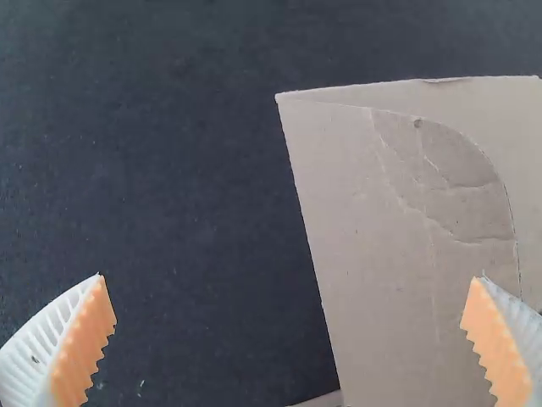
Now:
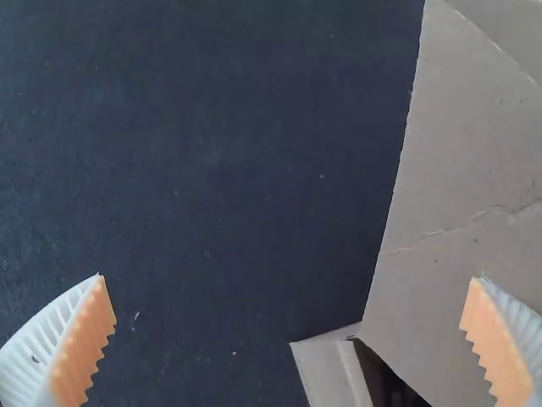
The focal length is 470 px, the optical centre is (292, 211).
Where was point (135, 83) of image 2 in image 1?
[130, 159]
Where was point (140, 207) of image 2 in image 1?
[139, 282]
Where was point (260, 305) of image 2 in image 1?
[256, 374]
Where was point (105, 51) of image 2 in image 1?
[100, 125]
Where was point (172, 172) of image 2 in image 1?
[168, 249]
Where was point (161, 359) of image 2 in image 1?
out of view
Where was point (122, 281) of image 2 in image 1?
[124, 351]
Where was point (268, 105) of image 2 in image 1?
[259, 181]
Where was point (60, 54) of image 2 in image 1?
[56, 126]
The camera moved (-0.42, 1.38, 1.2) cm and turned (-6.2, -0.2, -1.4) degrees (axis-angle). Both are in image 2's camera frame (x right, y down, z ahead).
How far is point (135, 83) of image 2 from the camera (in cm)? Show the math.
Match in image 1: (130, 159)
Lens distortion: too large to triangulate
Depth ≈ 27.5 cm
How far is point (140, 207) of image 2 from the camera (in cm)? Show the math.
Match in image 1: (139, 282)
Lens distortion: too large to triangulate
Depth ≈ 25.3 cm
